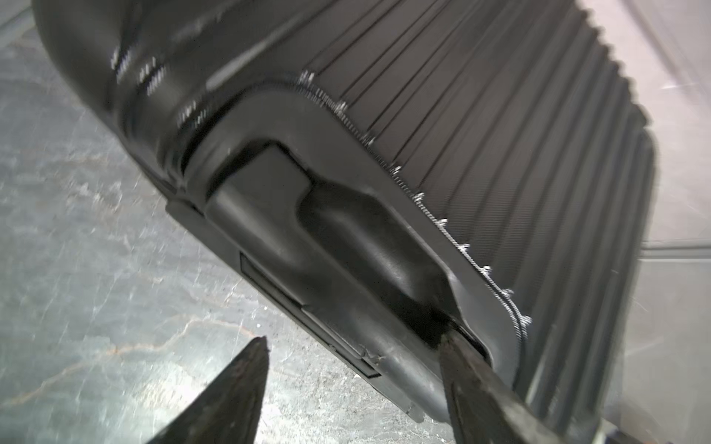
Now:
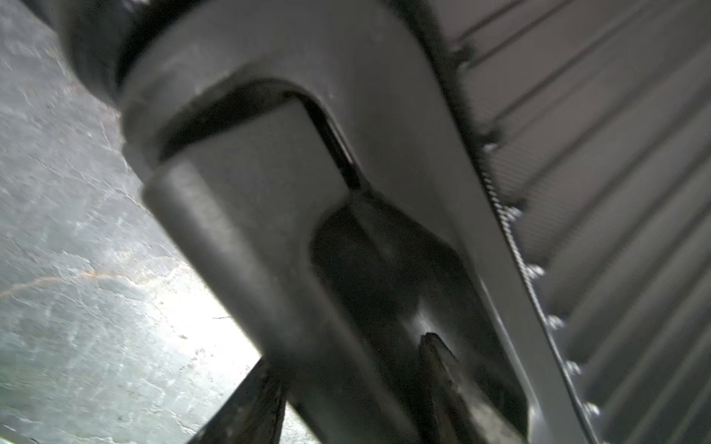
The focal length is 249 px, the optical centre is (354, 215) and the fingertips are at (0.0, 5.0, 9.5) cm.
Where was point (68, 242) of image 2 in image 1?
[88, 327]
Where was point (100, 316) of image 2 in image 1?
[126, 388]
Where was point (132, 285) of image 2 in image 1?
[151, 350]
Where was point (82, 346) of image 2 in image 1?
[114, 422]
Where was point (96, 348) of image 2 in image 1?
[128, 420]
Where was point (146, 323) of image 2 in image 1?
[171, 382]
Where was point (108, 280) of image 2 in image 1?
[129, 351]
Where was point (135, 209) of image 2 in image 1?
[142, 282]
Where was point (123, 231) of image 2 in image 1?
[135, 304]
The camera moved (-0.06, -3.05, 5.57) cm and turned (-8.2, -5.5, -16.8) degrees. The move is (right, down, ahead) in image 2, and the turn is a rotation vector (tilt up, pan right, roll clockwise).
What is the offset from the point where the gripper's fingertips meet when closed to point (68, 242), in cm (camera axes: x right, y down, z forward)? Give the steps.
In image 1: (88, 327)
Lens distortion: small
Corrected for the turn = (88, 327) rotated by (8.2, 5.5, 16.8) degrees = (128, 212)
Parallax in x = 128 - 68 = 60 px
Pixels from centre = 128 - 354 = -226 px
Depth = (focal length * move right - pixels from centre * move ahead) / parallax = (249 * (-0.06) - (-226) * 5.57) / 60 = (-14.94 - (-1258.82)) / 60 = 1243.88 / 60 = 20.7 cm
Right of the camera ~ -23.9 cm
Down from the camera ~ 2.1 cm
From the fingertips = (right, down, depth) - fingertips = (-23.9, 2.1, 20.7) - (0.0, 5.0, 9.5) = (-23.9, -2.9, 11.2) cm
Between the fingers? no
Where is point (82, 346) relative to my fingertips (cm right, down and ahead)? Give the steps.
In image 1: (114, 422)
Lens distortion: small
Corrected for the turn = (114, 422) rotated by (8.2, 5.5, 16.8) degrees = (136, 294)
Parallax in x = 136 - 82 = 54 px
Pixels from centre = 136 - 354 = -218 px
Depth = (focal length * move right - pixels from centre * move ahead) / parallax = (249 * (-0.06) - (-218) * 5.57) / 54 = (-14.94 - (-1214.26)) / 54 = 1199.32 / 54 = 22.2 cm
Right of the camera ~ -24.3 cm
Down from the camera ~ 11.0 cm
From the fingertips = (right, down, depth) - fingertips = (-24.3, 11.0, 22.2) - (0.0, 5.0, 9.5) = (-24.3, 6.0, 12.7) cm
Between the fingers? no
